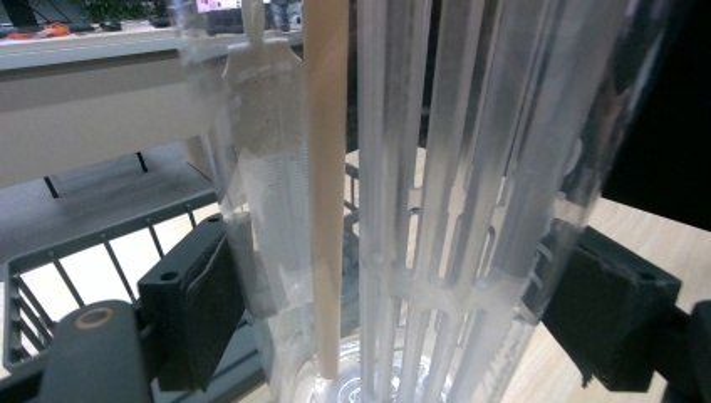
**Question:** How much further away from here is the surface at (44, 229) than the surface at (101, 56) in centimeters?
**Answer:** 35 cm

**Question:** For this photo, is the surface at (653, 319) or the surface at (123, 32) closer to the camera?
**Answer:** the surface at (653, 319)

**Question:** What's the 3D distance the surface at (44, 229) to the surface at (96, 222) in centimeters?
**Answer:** 21 cm

